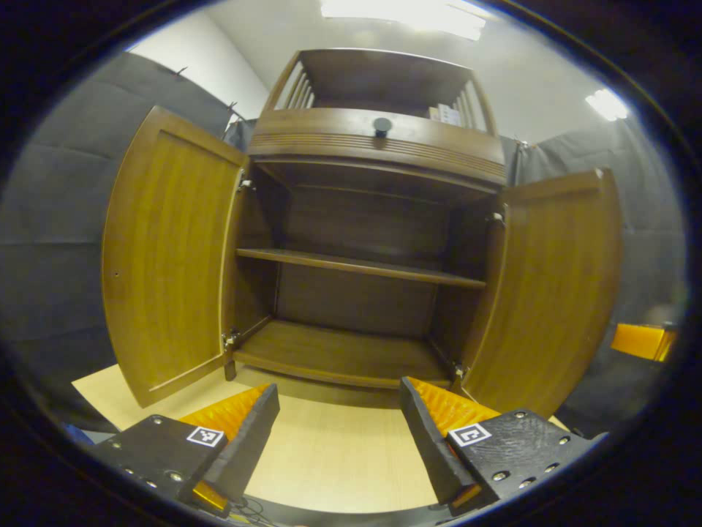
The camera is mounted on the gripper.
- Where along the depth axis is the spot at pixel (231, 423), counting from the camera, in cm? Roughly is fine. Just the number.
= 7
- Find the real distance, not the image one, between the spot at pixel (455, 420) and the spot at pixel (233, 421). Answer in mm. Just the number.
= 102
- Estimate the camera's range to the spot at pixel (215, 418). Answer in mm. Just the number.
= 71
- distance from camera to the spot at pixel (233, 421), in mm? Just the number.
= 73
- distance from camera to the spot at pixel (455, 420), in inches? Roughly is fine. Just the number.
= 3
